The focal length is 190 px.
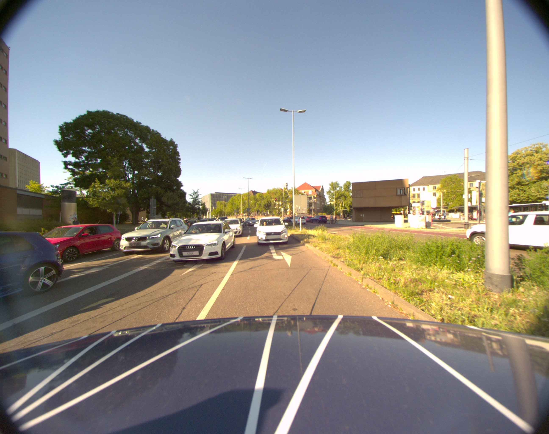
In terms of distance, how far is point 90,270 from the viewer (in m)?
6.80

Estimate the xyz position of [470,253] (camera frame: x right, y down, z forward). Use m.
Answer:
(4.90, 0.85, 4.84)

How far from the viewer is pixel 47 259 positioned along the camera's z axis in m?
4.49

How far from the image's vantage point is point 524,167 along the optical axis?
181 ft

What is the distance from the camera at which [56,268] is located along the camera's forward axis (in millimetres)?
4647

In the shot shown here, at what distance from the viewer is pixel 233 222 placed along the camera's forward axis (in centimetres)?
1572

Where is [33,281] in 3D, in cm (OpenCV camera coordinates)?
(-525, 136, 419)

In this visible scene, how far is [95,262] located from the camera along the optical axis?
8102 millimetres

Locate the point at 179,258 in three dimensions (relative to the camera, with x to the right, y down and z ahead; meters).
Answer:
(-2.91, 1.18, 5.83)

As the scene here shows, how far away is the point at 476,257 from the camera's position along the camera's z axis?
4423 millimetres

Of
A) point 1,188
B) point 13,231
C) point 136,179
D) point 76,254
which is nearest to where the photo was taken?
point 76,254

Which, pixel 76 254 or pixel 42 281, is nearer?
pixel 42 281

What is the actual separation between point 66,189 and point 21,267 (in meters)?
23.8

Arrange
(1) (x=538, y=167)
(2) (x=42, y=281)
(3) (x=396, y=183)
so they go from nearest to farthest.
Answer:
(2) (x=42, y=281) < (3) (x=396, y=183) < (1) (x=538, y=167)

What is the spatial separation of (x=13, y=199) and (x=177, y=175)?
60.3 feet

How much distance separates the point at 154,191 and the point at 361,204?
116 feet

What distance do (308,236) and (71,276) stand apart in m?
11.6

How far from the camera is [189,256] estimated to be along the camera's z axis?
616 centimetres

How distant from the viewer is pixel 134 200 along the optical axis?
3108cm

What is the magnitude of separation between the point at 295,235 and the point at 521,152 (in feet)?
267

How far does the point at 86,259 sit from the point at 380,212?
136 feet

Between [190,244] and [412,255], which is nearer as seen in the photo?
[412,255]

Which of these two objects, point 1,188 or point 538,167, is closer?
point 1,188
